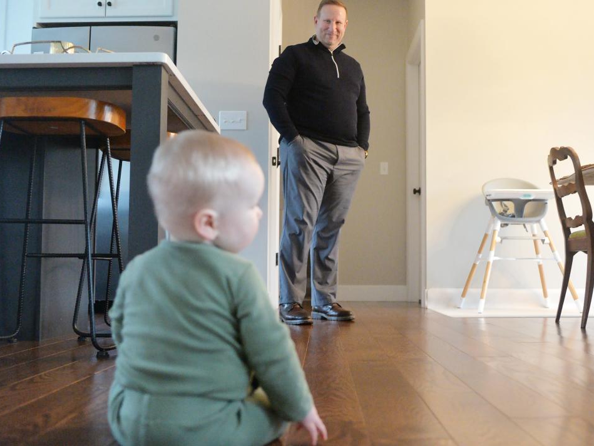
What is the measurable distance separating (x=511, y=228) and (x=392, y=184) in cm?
113

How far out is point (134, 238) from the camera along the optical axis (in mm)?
1408

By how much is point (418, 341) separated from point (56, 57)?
1.49 meters

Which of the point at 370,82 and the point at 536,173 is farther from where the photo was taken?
the point at 370,82

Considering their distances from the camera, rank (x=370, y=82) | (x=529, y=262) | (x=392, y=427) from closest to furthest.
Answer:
(x=392, y=427), (x=529, y=262), (x=370, y=82)

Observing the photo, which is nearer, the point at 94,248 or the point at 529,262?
the point at 94,248

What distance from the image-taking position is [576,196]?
422 centimetres

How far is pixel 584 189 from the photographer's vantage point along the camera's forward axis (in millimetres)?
2707

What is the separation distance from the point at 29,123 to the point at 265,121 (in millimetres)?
1583

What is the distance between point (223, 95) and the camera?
329 cm

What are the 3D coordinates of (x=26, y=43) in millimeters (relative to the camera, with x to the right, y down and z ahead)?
(-874, -580, 1909)

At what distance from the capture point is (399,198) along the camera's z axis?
16.7ft

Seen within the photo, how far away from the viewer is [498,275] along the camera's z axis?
4220 millimetres

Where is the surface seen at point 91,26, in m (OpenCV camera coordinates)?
(-1.26, -1.20, 3.61)

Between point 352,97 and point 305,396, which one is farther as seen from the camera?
point 352,97

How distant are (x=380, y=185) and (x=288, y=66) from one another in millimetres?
2521

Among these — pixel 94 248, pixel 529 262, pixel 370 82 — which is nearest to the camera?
pixel 94 248

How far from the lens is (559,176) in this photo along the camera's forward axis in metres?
4.20

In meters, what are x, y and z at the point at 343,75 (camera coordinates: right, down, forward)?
(0.23, -0.72, 2.89)

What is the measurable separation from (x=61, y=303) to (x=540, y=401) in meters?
1.73

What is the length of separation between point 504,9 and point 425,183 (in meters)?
1.41

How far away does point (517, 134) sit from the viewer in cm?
431

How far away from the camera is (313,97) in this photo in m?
2.80
